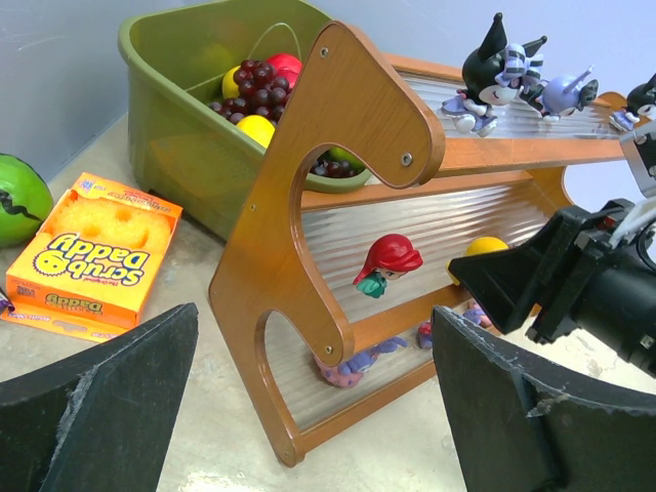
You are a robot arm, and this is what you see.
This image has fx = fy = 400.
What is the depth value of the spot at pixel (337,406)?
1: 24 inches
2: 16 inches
2
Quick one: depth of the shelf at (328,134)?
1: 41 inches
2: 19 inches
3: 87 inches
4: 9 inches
4
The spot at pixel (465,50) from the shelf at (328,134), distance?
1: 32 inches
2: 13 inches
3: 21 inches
3
